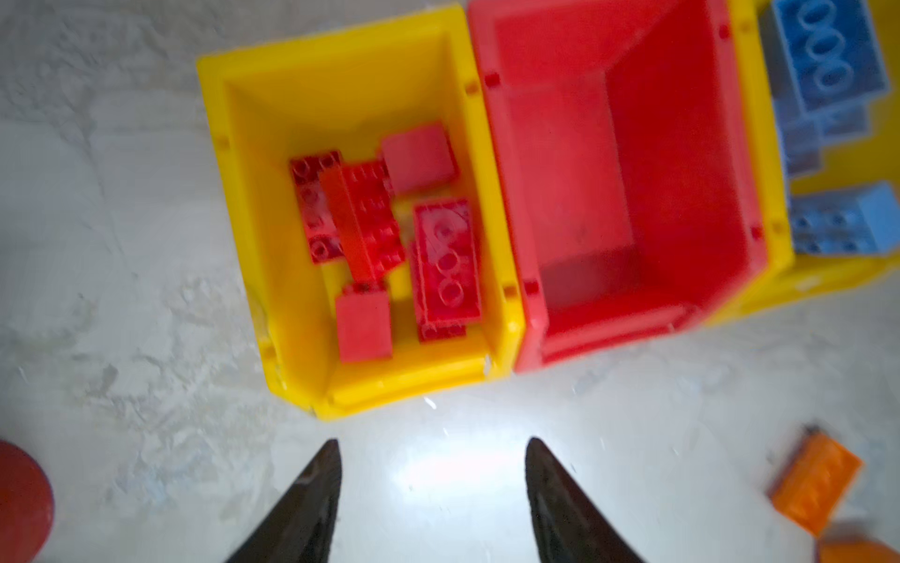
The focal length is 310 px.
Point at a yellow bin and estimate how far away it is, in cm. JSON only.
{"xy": [323, 92], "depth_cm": 15.9}
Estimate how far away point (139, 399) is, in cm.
21.6
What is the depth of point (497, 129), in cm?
14.1
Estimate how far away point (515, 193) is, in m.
0.143
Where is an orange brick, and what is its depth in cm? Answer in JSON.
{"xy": [801, 493], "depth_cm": 23.2}
